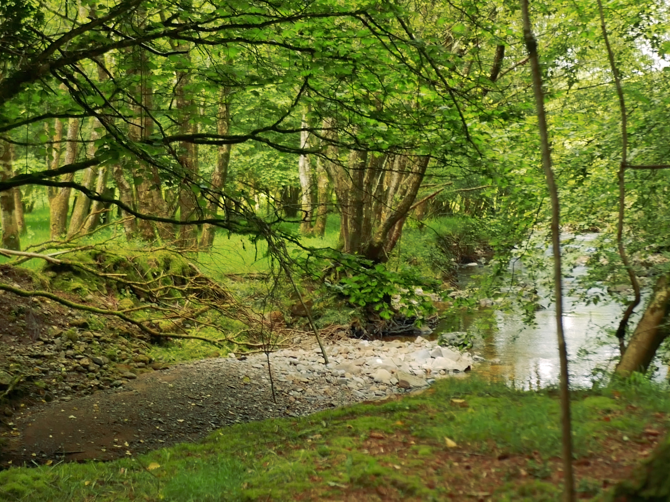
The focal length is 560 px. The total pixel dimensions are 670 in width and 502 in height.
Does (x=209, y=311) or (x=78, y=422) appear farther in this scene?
(x=209, y=311)

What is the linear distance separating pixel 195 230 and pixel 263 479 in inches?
360

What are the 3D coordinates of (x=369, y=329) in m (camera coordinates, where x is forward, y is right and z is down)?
(14.42, 0.86, 2.02)

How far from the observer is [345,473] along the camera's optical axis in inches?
159

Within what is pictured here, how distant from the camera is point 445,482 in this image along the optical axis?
3711mm

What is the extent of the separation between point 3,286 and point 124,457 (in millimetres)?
3830

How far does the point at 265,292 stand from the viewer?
41.9ft

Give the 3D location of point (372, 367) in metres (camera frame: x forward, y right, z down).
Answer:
(10.97, 0.73, 2.28)

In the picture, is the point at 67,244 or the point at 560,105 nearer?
the point at 67,244

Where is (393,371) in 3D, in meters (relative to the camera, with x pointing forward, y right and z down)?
(10.83, 1.11, 2.31)

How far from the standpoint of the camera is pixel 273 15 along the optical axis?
202 inches

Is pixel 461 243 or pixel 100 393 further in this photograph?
pixel 461 243

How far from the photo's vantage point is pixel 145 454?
18.8ft

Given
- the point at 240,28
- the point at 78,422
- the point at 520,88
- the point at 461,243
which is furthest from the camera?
the point at 461,243

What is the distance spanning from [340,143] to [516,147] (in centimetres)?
437

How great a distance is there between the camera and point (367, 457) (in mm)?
4388

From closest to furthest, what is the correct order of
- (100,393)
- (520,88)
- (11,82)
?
(11,82) < (100,393) < (520,88)

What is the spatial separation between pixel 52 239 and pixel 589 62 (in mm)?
11172

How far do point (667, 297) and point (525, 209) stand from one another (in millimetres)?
2724

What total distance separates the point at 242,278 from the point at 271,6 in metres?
10.6

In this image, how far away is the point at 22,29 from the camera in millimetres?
4210

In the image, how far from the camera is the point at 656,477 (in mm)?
2433

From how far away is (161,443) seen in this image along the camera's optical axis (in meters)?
6.50
